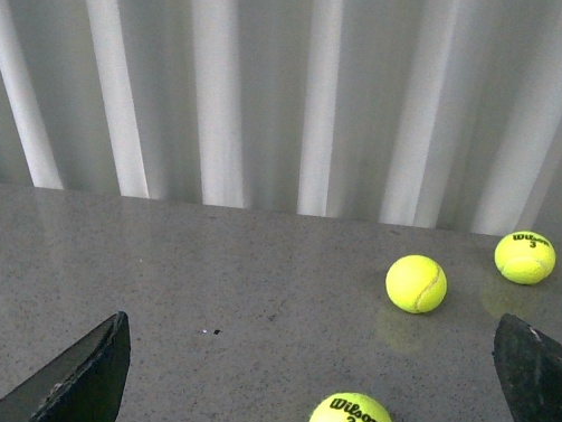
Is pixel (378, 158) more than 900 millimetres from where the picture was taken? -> No
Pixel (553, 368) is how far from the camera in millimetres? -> 80 millimetres
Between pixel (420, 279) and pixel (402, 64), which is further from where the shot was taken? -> Pixel (402, 64)
